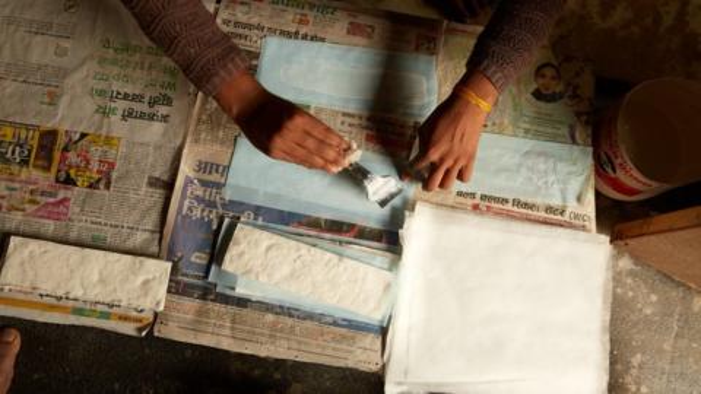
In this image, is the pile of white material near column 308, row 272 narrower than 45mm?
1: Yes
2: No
2
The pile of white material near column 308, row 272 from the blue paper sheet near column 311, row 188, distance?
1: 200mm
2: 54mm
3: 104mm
3
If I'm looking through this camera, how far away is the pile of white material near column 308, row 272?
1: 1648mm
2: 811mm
2
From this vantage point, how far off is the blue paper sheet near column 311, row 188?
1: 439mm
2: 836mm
2
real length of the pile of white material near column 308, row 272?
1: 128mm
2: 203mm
2
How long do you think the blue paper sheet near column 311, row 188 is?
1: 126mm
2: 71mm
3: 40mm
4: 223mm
4
